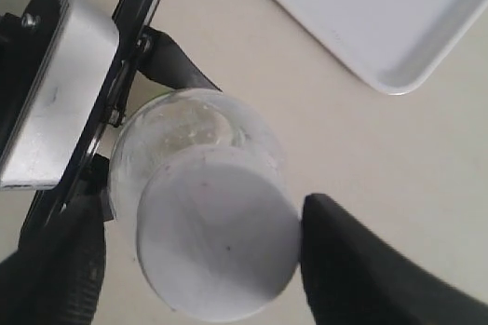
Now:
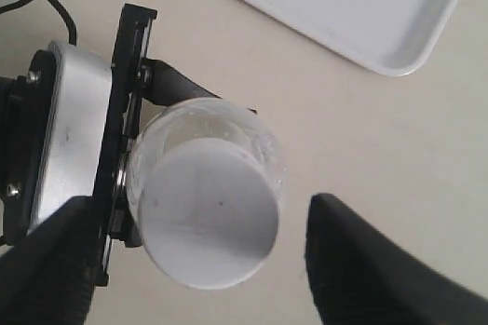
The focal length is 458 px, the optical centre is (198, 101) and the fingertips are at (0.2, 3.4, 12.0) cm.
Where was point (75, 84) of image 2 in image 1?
[77, 41]
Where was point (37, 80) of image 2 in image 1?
[34, 26]
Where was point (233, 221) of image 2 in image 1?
[245, 252]
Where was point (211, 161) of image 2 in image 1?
[226, 179]
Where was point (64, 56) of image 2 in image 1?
[72, 6]
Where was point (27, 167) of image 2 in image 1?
[1, 120]
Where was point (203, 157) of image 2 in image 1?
[218, 174]
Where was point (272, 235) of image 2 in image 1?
[289, 272]
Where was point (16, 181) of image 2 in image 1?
out of view
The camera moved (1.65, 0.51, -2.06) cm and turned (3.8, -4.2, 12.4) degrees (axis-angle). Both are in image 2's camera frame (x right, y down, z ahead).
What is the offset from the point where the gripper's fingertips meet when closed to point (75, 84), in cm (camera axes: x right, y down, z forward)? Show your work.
Match in image 1: (77, 41)
Lens distortion: small
Without the rotation = (77, 41) rotated by (-3.8, 4.2, -12.4) degrees = (106, 95)
Disparity in x = 106 - 75 = 31 px
Pixels from centre = 106 - 198 = -92 px
Depth = (focal length × move right - pixels from centre × move ahead) / disparity = (458 × 1.65 - (-92) × (-2.06)) / 31 = (755.7 - 189.52) / 31 = 566.18 / 31 = 18.3 cm
Right of the camera = (x - centre x) × depth / focal length = (75 - 198) × 18.3 / 458 = -4.9 cm
Down from the camera = (y - centre y) × depth / focal length = (84 - 101) × 18.3 / 458 = -0.7 cm
From the fingertips = (right, down, depth) - fingertips = (-4.9, -0.7, 18.3) - (0.2, 3.4, 12.0) = (-5.1, -4.1, 6.3) cm
If I closed now, would that point be between the fingertips? no
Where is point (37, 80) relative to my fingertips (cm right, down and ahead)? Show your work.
Match in image 1: (34, 26)
Lens distortion: small
Without the rotation = (34, 26) rotated by (-3.8, 4.2, -12.4) degrees = (63, 90)
Disparity in x = 63 - 37 = 26 px
Pixels from centre = 63 - 198 = -135 px
Depth = (focal length × move right - pixels from centre × move ahead) / disparity = (458 × 1.65 - (-135) × (-2.06)) / 26 = (755.7 - 278.1) / 26 = 477.6 / 26 = 18.4 cm
Right of the camera = (x - centre x) × depth / focal length = (37 - 198) × 18.4 / 458 = -6.5 cm
Down from the camera = (y - centre y) × depth / focal length = (80 - 101) × 18.4 / 458 = -0.8 cm
From the fingertips = (right, down, depth) - fingertips = (-6.5, -0.8, 18.4) - (0.2, 3.4, 12.0) = (-6.7, -4.2, 6.4) cm
If I closed now, would that point be between the fingertips? no
